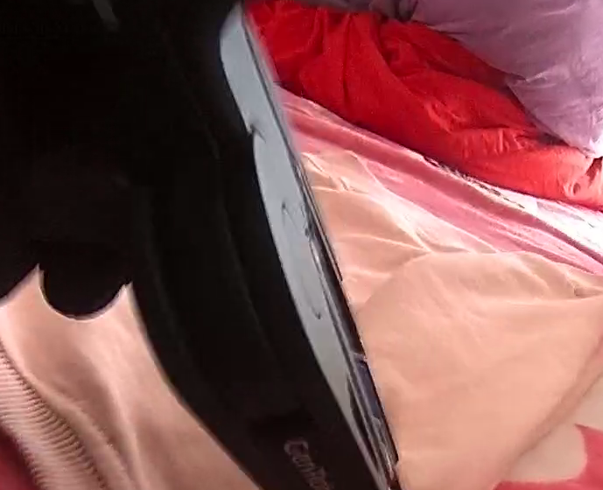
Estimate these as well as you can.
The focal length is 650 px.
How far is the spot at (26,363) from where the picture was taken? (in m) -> 0.184 m
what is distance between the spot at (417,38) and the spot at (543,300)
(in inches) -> 20.1 in
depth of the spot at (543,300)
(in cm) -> 33.8 cm
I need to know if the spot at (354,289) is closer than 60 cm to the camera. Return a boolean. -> True
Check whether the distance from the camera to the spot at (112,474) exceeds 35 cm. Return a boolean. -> False
